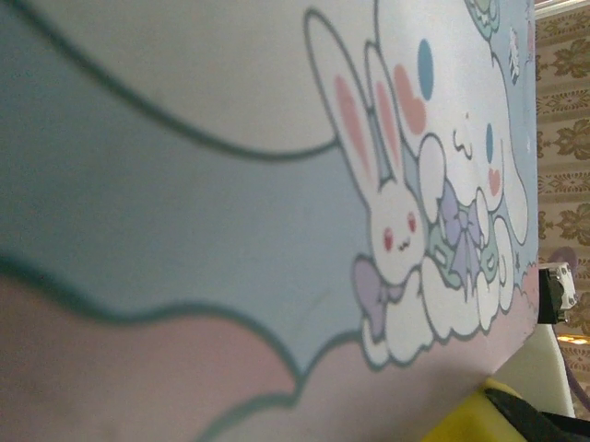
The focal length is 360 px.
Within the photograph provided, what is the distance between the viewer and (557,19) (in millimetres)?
625

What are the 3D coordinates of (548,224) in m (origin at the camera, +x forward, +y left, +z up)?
(0.595, -0.418, -0.004)

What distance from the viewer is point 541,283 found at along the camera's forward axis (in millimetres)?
148

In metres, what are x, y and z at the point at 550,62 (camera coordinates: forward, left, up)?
(0.622, -0.443, 0.279)

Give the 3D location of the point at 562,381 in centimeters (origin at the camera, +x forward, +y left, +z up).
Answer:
(14.5, -10.8, -6.6)

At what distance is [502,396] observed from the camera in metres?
0.061

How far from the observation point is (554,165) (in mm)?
600

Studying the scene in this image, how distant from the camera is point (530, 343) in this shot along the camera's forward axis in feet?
0.494

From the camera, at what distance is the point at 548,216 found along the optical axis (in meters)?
0.596

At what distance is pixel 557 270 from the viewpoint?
0.497 ft

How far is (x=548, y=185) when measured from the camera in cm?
60.2

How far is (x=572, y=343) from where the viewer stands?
21.61 inches

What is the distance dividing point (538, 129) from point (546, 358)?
1.994 ft
